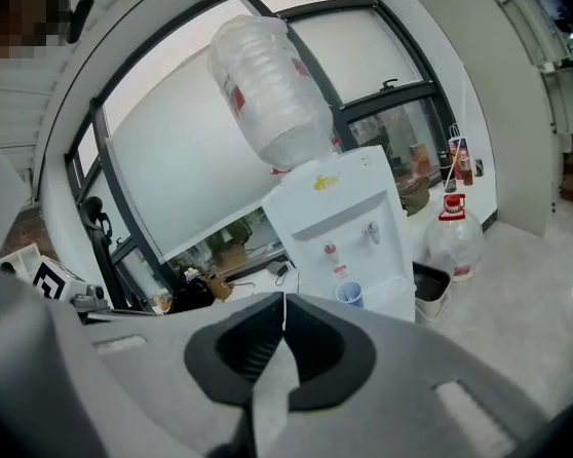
Q: Tell me: the cup at (x=350, y=294) or point (x=326, y=89), which is nearer the camera?
A: the cup at (x=350, y=294)
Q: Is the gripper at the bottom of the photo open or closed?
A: The gripper looks closed or almost closed, with its dark fingertips nearly meeting.
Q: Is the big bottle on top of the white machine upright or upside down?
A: The bottle is upside down, with its neck fitted into the top of the machine.
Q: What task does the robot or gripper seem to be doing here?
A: Using the water dispenser
